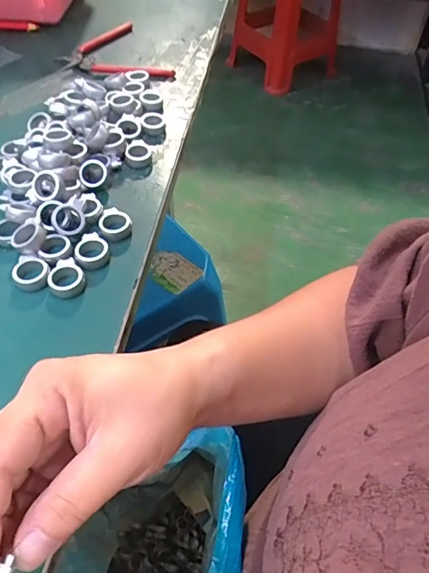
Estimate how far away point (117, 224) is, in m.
0.37
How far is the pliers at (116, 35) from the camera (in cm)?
55.0
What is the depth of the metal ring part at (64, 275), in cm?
33.7
